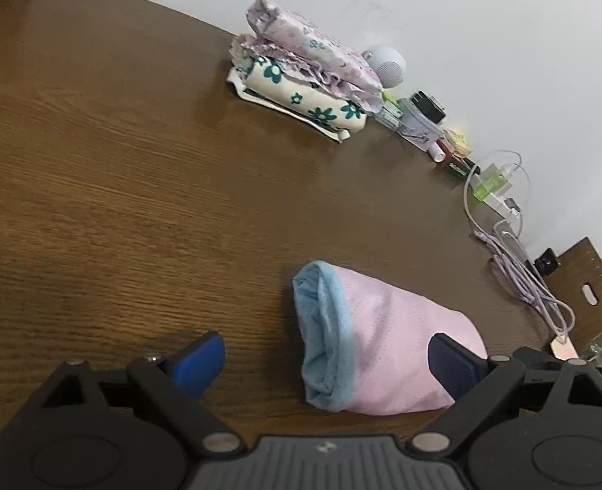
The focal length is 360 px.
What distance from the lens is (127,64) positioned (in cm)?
28.6

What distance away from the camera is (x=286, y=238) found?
0.264 metres

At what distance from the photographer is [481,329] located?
367 millimetres

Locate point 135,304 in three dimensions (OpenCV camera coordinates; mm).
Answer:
(-83, 29, 162)

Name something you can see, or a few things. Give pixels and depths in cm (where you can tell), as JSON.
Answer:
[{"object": "small white round speaker", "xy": [388, 64], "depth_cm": 55.7}, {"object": "coiled lilac cable", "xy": [529, 285]}, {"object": "dark brown wooden table", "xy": [112, 194], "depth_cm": 19.3}]

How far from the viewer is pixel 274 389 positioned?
0.178 meters

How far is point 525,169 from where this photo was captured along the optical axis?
94.1 cm

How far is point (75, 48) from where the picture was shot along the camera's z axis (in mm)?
253

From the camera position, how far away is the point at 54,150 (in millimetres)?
182

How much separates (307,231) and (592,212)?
151.7 cm

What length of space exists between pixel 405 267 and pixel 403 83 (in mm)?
501

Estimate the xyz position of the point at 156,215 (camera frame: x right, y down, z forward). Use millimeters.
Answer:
(-88, -18, 205)

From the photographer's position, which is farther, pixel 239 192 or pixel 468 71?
pixel 468 71

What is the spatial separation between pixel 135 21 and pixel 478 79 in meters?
0.705

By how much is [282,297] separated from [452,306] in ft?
0.722

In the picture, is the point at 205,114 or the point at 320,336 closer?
the point at 320,336

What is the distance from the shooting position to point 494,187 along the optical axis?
2.497ft

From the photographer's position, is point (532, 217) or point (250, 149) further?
point (532, 217)
